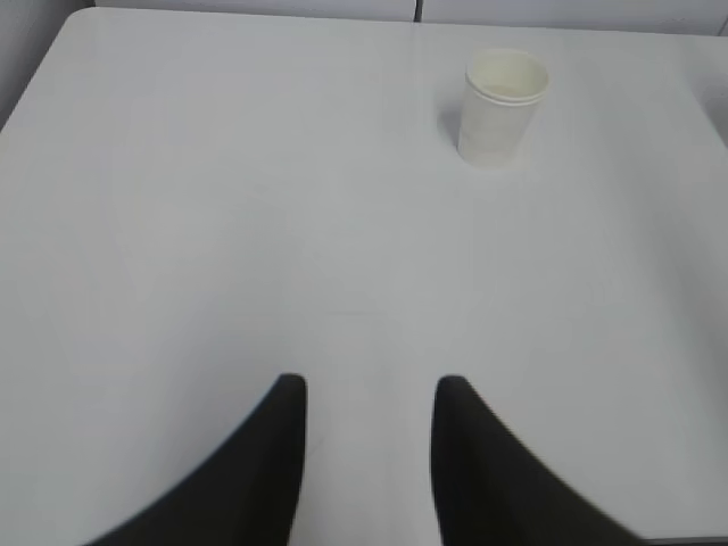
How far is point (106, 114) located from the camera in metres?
0.55

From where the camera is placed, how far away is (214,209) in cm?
47.7

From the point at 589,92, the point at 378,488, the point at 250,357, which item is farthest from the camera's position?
the point at 589,92

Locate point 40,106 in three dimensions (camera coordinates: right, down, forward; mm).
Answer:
(-314, -144, 548)

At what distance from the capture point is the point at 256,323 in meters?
0.41

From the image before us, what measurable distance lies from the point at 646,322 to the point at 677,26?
48.1 cm

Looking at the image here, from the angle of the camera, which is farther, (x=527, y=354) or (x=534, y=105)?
(x=534, y=105)

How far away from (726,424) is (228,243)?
37.9 cm

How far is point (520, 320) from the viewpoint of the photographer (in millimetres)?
420

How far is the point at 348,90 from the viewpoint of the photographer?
59.6 cm

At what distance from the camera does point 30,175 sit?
0.49 metres

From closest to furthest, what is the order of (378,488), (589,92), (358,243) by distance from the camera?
(378,488)
(358,243)
(589,92)

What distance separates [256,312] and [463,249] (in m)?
0.17

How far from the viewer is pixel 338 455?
13.81 inches

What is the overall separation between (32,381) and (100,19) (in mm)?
458

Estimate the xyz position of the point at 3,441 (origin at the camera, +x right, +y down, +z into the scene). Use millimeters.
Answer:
(-221, 115, 347)

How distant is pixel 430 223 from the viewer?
0.48 metres

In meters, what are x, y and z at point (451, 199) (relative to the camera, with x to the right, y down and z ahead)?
(0.078, -0.049, 0.499)

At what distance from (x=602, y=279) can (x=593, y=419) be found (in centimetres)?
12.3

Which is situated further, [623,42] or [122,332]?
[623,42]

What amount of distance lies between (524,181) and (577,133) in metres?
0.10

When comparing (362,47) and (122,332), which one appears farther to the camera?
(362,47)

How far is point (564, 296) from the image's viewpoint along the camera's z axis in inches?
17.16
